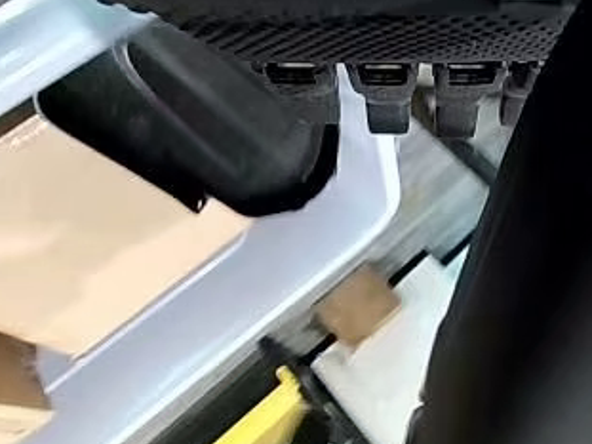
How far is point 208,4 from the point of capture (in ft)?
0.22

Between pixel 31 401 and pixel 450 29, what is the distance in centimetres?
54.6

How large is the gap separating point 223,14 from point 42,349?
0.58 m

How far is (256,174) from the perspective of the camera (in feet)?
1.72

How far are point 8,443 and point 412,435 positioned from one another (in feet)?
1.78

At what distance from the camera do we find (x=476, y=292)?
0.07 m

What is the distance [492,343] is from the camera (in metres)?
0.06

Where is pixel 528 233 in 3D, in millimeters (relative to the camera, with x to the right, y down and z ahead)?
(24, 1, 56)

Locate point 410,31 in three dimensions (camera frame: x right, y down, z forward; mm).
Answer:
(15, -25, 74)

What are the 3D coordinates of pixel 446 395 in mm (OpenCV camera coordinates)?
(19, 22, 74)

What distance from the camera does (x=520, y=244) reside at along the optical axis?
5.8cm

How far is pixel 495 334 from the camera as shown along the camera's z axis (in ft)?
0.21

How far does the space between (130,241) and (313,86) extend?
0.39 m

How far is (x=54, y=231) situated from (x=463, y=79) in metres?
0.38

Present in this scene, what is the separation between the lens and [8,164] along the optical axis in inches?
15.33

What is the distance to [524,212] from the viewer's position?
2.25 inches

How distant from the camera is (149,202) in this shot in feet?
1.57
